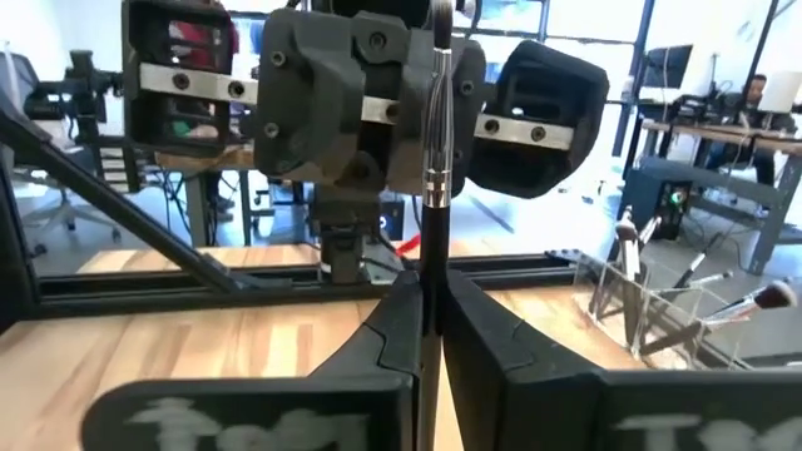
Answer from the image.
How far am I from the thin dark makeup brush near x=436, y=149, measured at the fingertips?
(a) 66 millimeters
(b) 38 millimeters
(b) 38 millimeters
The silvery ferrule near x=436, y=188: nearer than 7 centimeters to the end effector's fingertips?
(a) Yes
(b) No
(a) Yes
